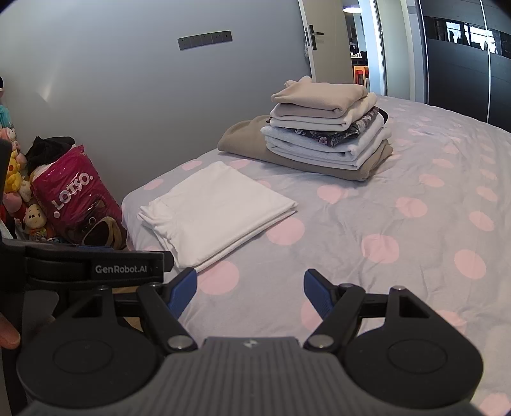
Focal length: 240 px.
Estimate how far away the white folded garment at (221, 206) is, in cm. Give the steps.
True span ≈ 25.5 cm
Edge pixels: (161, 245), (259, 183)
Span in the image = √((259 - 161)² + (245 - 183)²) = 116 px
Depth = focal length · true span / span in the image = 240 · 25.5 / 116 = 52.8 cm
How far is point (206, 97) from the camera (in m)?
1.469
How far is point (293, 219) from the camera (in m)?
0.456
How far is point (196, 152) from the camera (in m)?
1.606
